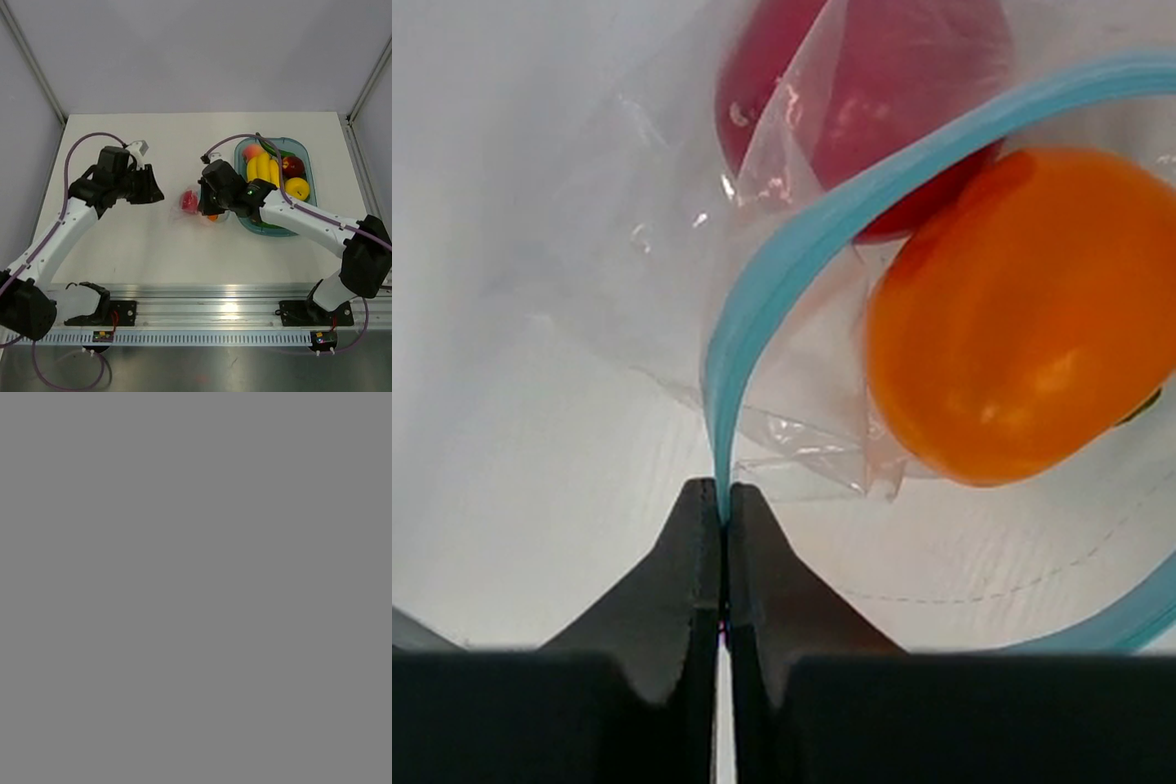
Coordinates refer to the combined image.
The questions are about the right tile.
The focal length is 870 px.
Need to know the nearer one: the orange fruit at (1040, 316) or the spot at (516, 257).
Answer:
The orange fruit at (1040, 316).
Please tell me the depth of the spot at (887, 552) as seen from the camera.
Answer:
29.9 centimetres.
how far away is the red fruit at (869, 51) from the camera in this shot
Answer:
20.0 centimetres.
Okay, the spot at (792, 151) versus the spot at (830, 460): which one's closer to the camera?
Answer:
The spot at (792, 151).
